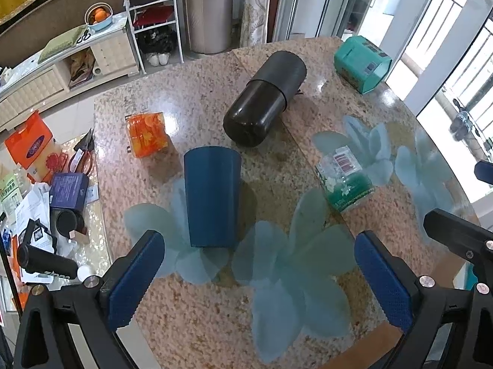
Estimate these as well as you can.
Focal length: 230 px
Input: For the quickest grab of the orange jar, should the gripper parked at the right or left edge of the picture be used?
Output: left
Input: Making a two-panel strip of the orange jar and the black cylinder at <264, 105> arranged as they are in the photo, which panel goes on the right, the orange jar or the black cylinder at <264, 105>?
Output: the black cylinder
